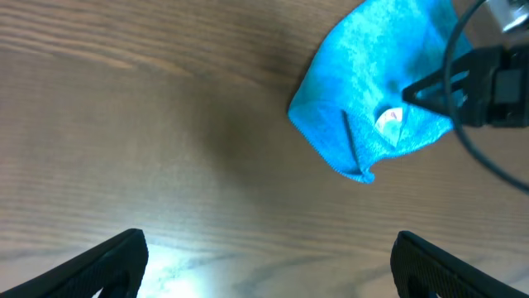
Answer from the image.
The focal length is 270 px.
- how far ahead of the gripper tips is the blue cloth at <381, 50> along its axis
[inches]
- 10.9in
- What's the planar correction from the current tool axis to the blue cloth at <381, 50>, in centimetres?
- Right 14.0cm, then up 3.7cm
